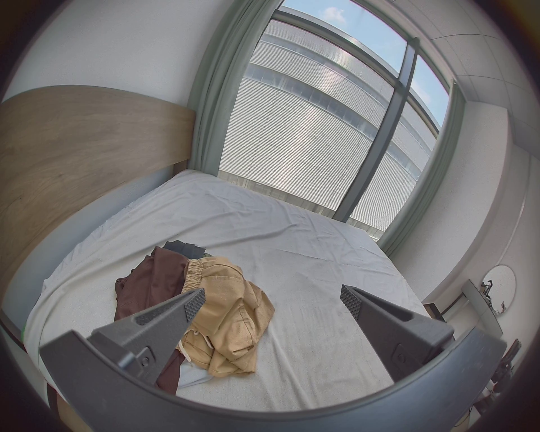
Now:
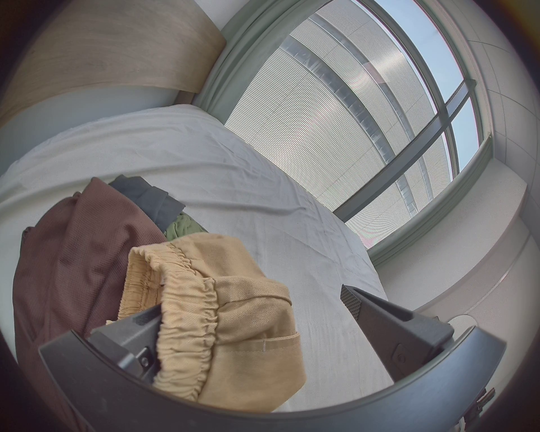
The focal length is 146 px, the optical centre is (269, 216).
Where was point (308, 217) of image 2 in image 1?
[300, 230]
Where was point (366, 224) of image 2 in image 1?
[366, 217]
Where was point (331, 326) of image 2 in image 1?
[323, 308]
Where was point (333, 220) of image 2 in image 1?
[329, 224]
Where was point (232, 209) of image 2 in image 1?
[234, 243]
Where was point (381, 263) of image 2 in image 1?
[396, 248]
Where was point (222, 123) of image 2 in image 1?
[215, 175]
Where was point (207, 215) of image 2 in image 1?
[220, 251]
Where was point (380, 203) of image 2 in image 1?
[372, 194]
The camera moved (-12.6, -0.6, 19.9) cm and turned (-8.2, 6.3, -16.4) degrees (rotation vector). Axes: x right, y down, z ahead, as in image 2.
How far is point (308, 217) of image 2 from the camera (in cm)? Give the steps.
Match in image 1: (300, 230)
Lens distortion: small
With the camera's turn undone = (300, 230) rotated by (8.2, -6.3, 16.4) degrees = (281, 215)
Disparity in x = 281 - 308 = -27 px
Pixels from centre = 281 - 269 = 12 px
Depth = (focal length × move right - pixels from centre × move ahead) / disparity = (146 × (-12.6) - 12 × 19.9) / (-27) = (-1839.6 - 238.8) / (-27) = -2078.4 / (-27) = 77.0 cm
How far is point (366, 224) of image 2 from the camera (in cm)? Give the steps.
Match in image 1: (366, 217)
Lens distortion: too large to triangulate
Depth by eye ≈ 144.2 cm
